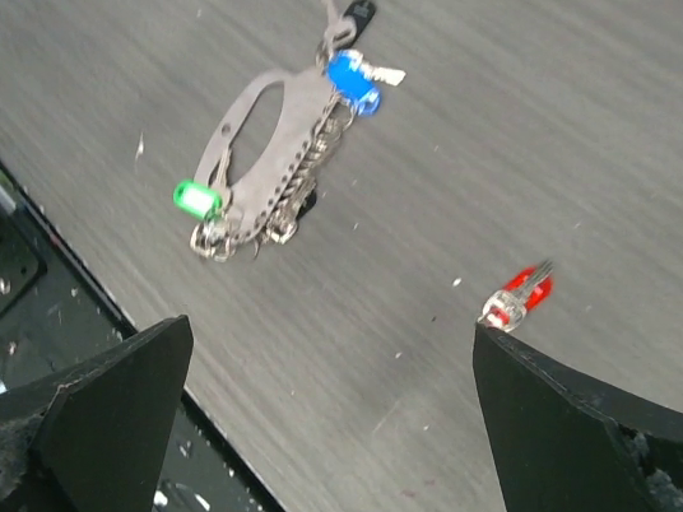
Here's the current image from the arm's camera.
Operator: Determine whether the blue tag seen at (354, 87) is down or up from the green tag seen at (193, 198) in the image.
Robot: up
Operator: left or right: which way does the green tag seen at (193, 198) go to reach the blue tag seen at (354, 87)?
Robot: right
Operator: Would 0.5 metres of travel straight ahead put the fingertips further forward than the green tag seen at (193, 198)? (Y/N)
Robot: Y
